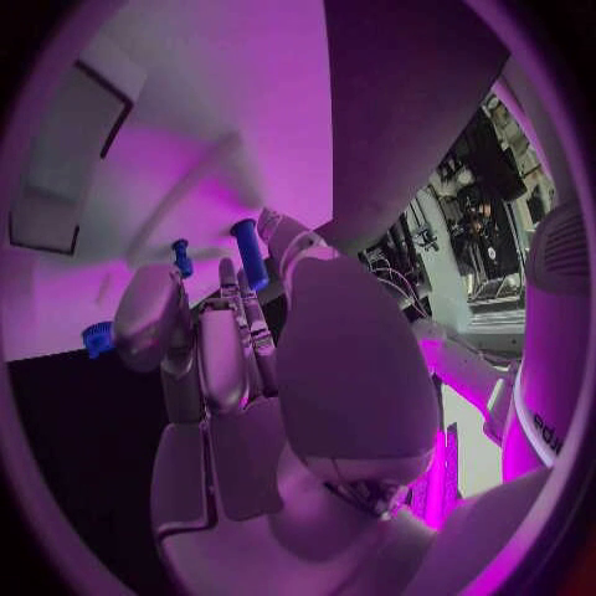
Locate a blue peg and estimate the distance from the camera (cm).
column 248, row 252, 12 centimeters
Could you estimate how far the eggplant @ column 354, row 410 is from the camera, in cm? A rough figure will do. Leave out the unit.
Not in frame.
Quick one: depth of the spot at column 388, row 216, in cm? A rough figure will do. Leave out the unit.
32
